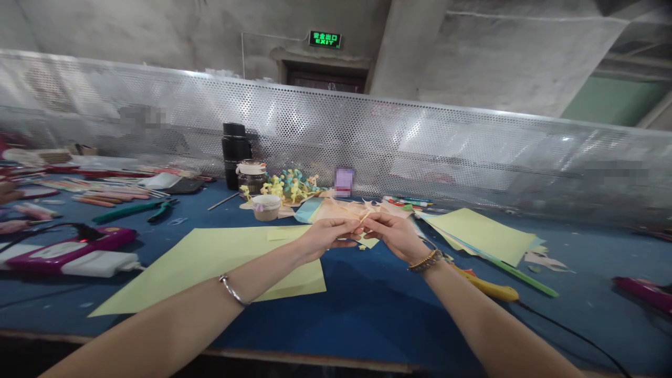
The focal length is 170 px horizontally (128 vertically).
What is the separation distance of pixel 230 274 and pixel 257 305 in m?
0.092

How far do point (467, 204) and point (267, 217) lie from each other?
857 mm

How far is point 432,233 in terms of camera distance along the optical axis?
0.472 m

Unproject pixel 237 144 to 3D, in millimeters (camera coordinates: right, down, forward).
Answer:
(-352, -206, 577)

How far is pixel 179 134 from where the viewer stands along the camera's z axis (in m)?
0.916

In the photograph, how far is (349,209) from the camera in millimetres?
570

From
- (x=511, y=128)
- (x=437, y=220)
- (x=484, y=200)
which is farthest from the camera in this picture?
(x=484, y=200)

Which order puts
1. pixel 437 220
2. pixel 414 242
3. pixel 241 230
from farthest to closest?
pixel 437 220
pixel 241 230
pixel 414 242

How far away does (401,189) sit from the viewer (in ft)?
2.478

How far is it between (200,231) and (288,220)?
18.8 centimetres

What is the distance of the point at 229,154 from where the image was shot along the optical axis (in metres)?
0.578

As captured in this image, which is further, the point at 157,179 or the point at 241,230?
the point at 157,179

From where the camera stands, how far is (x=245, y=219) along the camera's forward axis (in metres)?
0.440

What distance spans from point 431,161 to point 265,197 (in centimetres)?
64.9

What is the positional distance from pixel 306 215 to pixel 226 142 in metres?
0.436

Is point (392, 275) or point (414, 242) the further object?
point (392, 275)

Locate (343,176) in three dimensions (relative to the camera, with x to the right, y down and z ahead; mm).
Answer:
(21, -64, 678)

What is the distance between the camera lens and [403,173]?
717mm

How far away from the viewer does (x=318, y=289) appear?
25.4 cm

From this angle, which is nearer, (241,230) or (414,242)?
(414,242)

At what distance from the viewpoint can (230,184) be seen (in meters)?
0.630

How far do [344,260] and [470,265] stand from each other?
10.80 inches

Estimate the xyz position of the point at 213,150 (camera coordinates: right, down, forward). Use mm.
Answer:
(-693, -282, 914)
